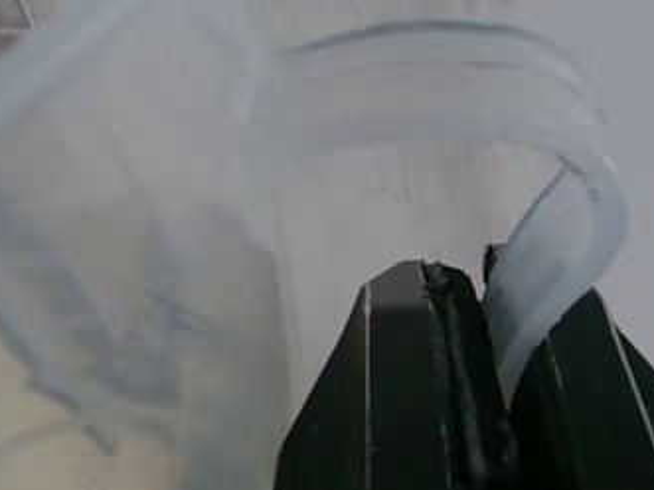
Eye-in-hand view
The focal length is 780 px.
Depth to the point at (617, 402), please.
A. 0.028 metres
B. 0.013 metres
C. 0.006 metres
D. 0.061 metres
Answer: D. 0.061 metres
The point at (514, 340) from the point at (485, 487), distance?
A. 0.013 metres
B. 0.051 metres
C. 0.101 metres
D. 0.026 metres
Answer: A. 0.013 metres
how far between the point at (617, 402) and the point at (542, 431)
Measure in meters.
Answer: 0.007 metres
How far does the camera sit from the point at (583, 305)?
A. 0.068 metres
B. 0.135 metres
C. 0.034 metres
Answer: A. 0.068 metres
